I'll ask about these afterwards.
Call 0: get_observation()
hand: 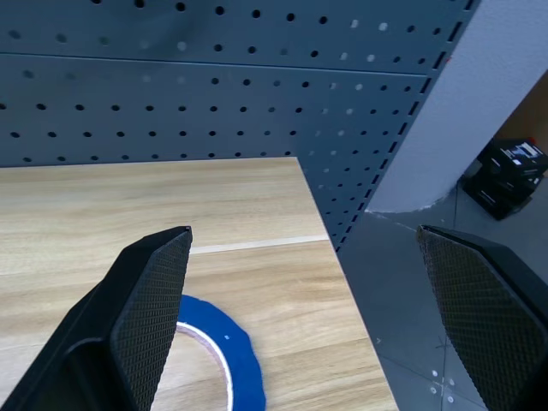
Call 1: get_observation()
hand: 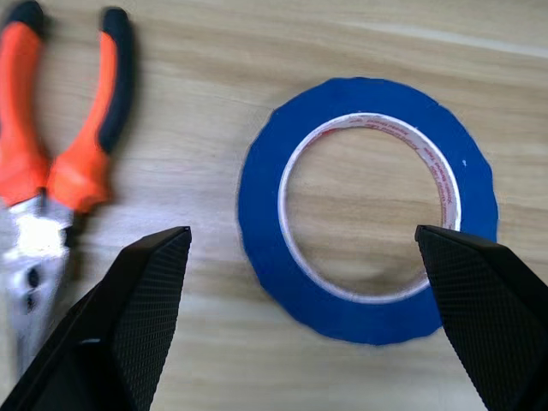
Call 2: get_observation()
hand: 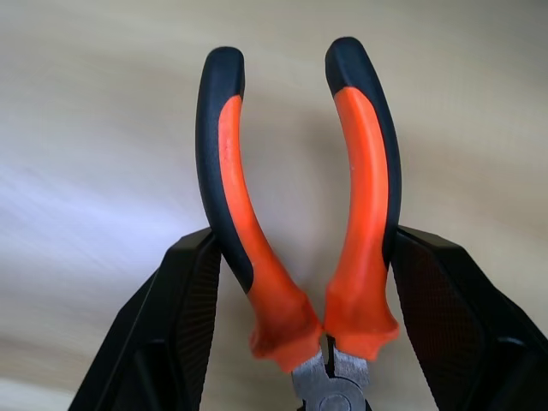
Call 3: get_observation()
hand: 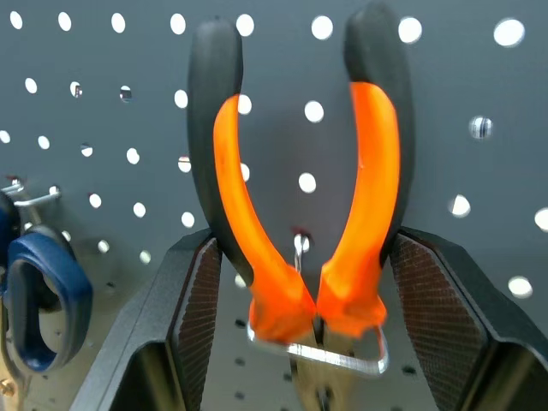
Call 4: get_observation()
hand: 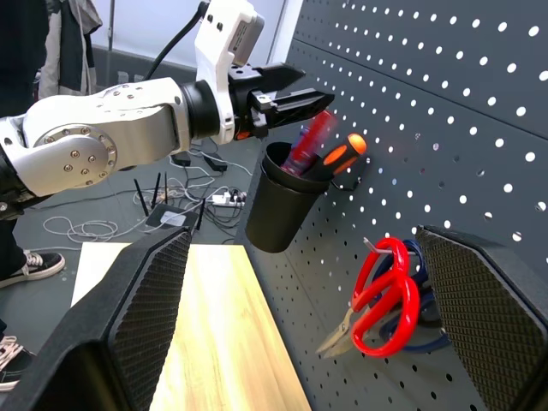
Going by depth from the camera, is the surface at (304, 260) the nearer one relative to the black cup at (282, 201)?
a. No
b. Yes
a
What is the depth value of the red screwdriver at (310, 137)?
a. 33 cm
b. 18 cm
a
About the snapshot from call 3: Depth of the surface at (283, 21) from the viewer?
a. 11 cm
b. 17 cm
a
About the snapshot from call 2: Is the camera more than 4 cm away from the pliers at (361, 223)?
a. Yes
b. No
a
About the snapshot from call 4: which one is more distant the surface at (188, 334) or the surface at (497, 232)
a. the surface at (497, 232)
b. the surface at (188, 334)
b
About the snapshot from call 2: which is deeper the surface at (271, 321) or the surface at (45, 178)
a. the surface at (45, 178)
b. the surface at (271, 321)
a
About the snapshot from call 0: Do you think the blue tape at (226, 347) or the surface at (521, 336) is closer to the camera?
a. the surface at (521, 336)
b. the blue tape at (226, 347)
a
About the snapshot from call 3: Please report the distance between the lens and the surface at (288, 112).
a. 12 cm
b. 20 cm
a
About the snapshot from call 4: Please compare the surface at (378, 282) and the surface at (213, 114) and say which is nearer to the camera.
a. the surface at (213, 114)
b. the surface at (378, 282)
b
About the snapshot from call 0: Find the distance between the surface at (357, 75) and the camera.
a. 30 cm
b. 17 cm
a
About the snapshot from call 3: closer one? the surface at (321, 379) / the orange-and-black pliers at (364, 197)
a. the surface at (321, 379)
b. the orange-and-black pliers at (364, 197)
b
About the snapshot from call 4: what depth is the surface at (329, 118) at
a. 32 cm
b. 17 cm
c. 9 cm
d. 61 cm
a
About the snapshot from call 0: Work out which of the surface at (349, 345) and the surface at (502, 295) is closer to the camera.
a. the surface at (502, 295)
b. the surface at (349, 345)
a
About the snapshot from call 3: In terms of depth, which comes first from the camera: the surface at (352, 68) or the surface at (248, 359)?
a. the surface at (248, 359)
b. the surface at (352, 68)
b
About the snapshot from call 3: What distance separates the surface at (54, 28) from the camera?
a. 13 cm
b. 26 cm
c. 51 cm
a
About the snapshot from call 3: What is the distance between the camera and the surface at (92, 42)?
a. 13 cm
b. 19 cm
a
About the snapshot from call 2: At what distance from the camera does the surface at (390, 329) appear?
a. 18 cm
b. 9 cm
b
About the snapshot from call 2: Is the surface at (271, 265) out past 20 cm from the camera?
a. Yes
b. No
b
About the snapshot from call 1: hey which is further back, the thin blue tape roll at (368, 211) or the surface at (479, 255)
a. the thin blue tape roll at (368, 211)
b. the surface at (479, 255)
a
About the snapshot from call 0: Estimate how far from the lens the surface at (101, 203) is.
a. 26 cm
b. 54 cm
a
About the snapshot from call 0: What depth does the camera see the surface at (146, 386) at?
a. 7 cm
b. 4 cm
a
